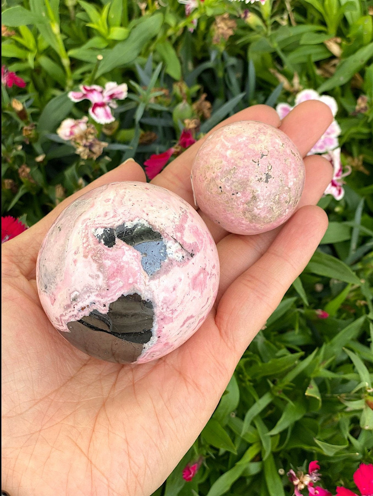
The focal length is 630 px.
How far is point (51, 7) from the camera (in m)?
0.282
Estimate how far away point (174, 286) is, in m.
0.234
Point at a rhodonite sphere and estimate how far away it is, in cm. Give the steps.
Position in the image: (128, 272)
Endpoints: (51, 321), (203, 222)
Size in pixels = sqrt((203 - 51)^2 + (321 - 222)^2) = 181 px
True size ≈ 6.8 cm
Distance from the camera = focal length * true size / size in pixels = 630 * 6.8 / 181 = 23.7 cm
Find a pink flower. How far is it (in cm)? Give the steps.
Position in the image: (331, 130)
Endpoints: (297, 93), (336, 147)
Size in pixels = sqrt((336 - 297)^2 + (147 - 93)^2) = 67 px
True size ≈ 3.3 cm
Distance from the camera = focal length * true size / size in pixels = 630 * 3.3 / 67 = 31.0 cm
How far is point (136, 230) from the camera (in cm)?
23.4
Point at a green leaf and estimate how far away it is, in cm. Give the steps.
Position in the image: (130, 45)
Endpoints: (96, 75), (162, 16)
Size in pixels = sqrt((162 - 96)^2 + (75 - 16)^2) = 89 px
True size ≈ 4.2 cm
Distance from the camera = focal length * true size / size in pixels = 630 * 4.2 / 89 = 29.7 cm
